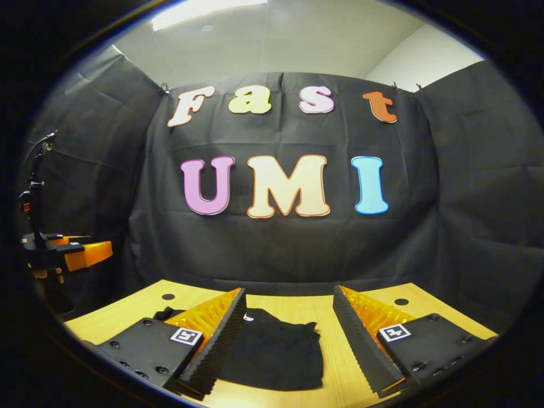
The camera is separated from the spot at pixel [135, 216] by thirty-three inches.
From where the picture was taken, the spot at pixel [232, 270] is about thirty-two inches away.
The spot at pixel [440, 185] sits twenty-eight inches from the camera.
The distance from the camera to the spot at pixel [345, 214] is thirty inches.
The depth at the spot at pixel [421, 269] is twenty-eight inches.
Of the spot at pixel [285, 344] and the spot at pixel [390, 95], the one with the larger depth is the spot at pixel [390, 95].
The spot at pixel [440, 185] and the spot at pixel [345, 214] sit about twenty-five inches from each other.
